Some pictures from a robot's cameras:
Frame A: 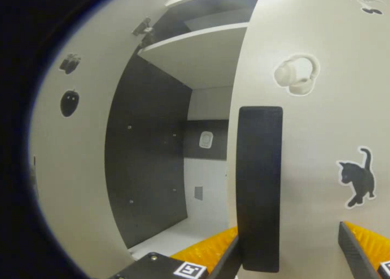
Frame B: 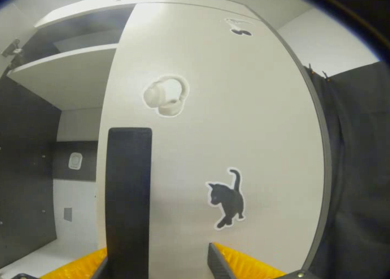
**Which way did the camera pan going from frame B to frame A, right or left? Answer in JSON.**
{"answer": "left"}

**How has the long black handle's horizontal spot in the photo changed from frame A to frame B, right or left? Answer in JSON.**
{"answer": "left"}

